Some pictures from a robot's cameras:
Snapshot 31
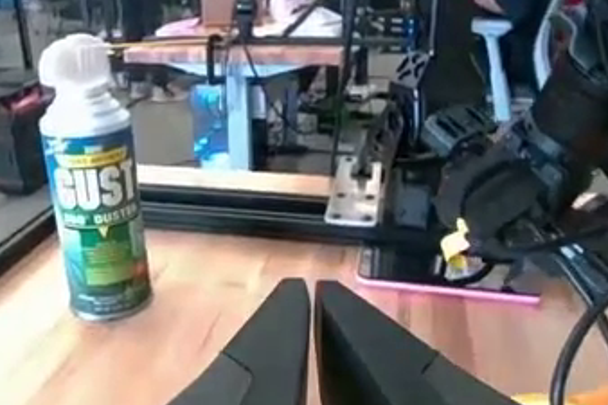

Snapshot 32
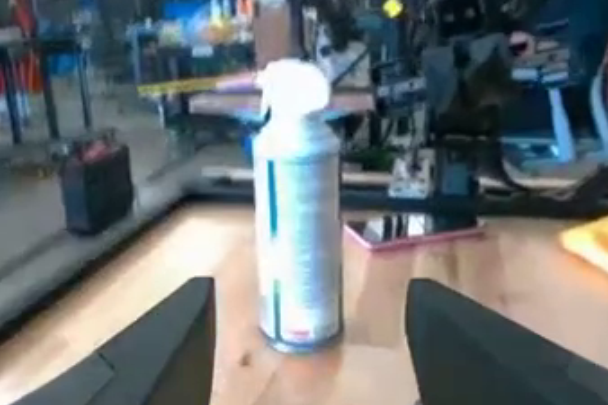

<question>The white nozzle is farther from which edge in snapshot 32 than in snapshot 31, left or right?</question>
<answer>left</answer>
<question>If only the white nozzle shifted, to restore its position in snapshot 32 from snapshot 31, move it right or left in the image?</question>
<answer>right</answer>
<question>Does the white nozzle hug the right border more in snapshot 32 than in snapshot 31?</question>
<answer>yes</answer>
